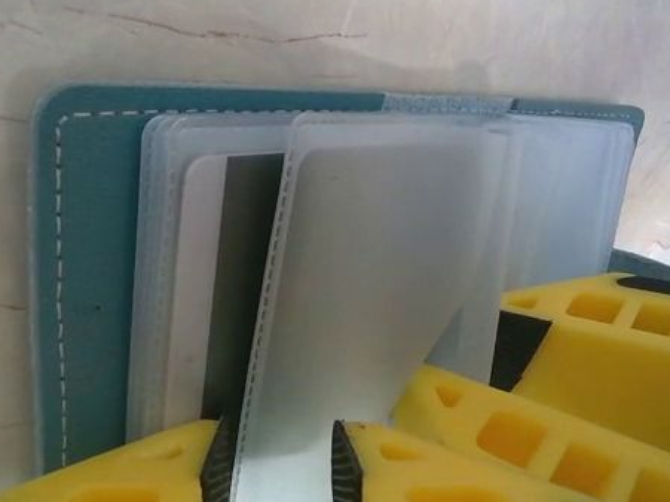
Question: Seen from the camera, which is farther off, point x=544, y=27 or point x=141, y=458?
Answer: point x=544, y=27

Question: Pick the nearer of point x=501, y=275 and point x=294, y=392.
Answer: point x=294, y=392

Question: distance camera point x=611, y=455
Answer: 9.6 cm

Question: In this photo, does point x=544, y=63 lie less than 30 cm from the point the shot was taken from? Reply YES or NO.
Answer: YES

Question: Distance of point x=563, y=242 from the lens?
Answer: 15.4 cm

